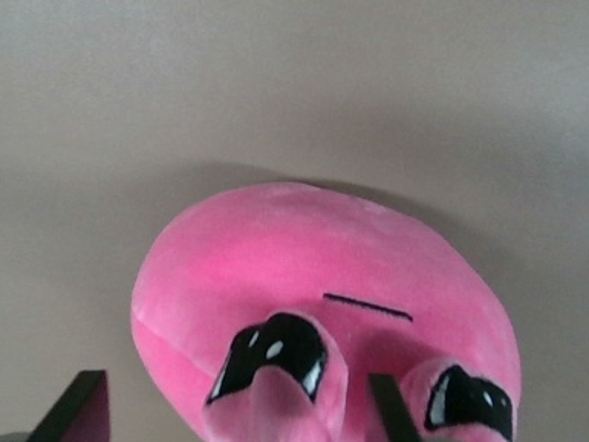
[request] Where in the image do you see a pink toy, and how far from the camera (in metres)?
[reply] (300, 282), 0.23 metres
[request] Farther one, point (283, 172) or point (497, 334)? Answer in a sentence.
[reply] My answer is point (283, 172).
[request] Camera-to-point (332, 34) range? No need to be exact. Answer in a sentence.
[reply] Point (332, 34) sits about 0.32 metres away.
